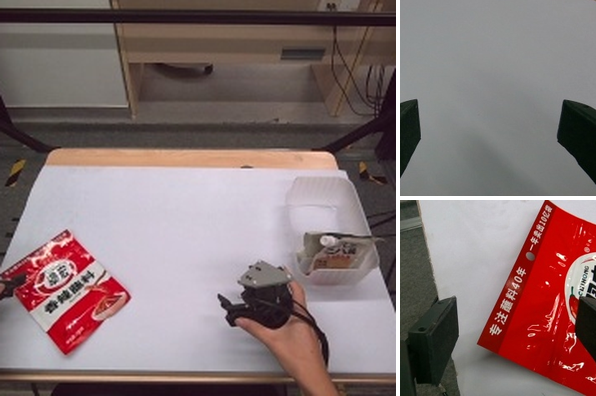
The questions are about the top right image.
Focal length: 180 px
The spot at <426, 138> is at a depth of 14.0 centimeters.
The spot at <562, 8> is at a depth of 31.0 centimeters.
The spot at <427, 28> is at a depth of 21.2 centimeters.
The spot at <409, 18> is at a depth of 21.5 centimeters.
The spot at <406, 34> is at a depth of 19.9 centimeters.
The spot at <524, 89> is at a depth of 19.4 centimeters.
